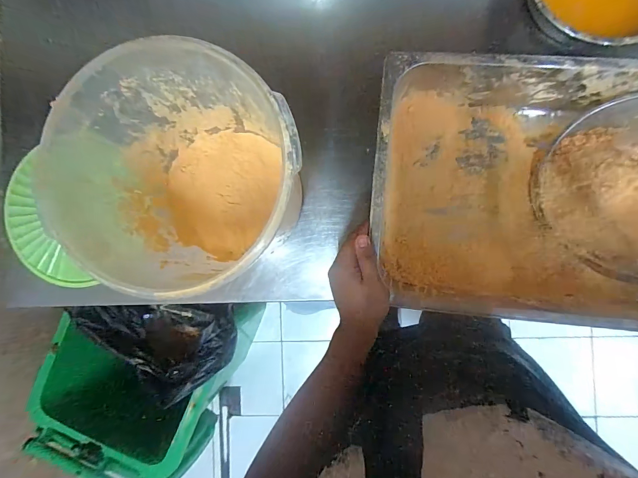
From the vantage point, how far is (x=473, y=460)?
24.5cm

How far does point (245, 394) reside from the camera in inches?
58.96

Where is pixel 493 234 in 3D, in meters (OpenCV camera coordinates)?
(0.271, -0.007, 0.517)

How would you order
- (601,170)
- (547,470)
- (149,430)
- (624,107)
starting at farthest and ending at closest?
(149,430), (624,107), (601,170), (547,470)

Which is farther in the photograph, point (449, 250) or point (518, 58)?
point (449, 250)

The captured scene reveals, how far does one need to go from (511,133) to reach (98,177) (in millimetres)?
576

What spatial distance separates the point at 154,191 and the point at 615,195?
566mm

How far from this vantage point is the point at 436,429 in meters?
0.30

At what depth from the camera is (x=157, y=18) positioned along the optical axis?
615 mm

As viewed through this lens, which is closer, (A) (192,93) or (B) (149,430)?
(A) (192,93)

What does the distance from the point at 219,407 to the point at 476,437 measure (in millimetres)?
1440

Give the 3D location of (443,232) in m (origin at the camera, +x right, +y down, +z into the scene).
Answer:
(0.197, -0.011, 0.533)

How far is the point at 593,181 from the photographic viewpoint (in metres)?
0.35

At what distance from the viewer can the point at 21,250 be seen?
600 millimetres

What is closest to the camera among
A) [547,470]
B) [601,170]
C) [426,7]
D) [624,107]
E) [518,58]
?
[547,470]

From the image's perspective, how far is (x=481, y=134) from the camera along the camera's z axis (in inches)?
20.61

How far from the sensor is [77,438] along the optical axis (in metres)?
0.89

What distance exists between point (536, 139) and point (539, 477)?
0.46 meters

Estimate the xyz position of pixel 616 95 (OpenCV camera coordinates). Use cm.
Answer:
(41.4, -20.0, 46.0)

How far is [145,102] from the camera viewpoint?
416mm

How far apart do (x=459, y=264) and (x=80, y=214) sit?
50.5 centimetres

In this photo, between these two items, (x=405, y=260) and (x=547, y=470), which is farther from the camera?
(x=405, y=260)

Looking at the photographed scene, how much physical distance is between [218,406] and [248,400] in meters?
0.13
